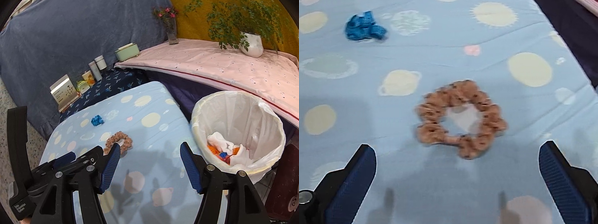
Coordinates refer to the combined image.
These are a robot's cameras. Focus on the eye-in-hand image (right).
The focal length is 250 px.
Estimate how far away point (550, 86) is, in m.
0.27
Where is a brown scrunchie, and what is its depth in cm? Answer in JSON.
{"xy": [461, 119], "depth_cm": 22.7}
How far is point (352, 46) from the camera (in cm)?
27.2
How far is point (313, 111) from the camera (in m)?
0.21
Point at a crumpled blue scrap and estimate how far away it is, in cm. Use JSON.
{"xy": [364, 27], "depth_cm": 27.1}
